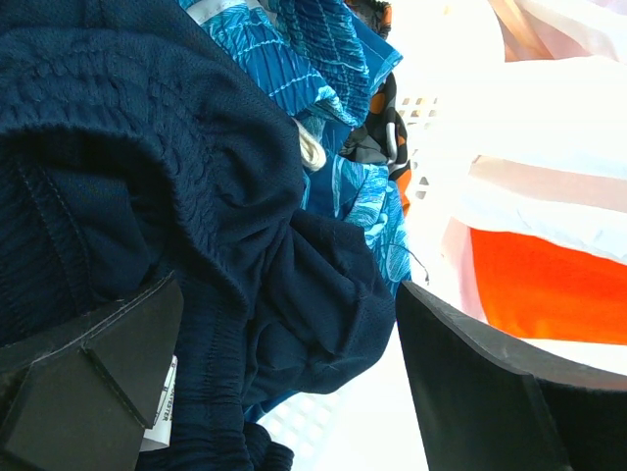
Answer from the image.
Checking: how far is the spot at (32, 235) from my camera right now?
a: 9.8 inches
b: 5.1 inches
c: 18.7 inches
b: 5.1 inches
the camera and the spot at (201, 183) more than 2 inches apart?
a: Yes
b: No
a: Yes
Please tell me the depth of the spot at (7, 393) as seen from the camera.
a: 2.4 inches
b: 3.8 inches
a: 2.4 inches
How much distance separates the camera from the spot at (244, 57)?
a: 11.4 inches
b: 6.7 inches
b: 6.7 inches
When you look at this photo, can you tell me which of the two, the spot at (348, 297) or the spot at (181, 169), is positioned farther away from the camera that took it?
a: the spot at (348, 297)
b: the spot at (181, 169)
a: the spot at (348, 297)
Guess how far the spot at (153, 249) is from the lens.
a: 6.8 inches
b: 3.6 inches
a: 6.8 inches
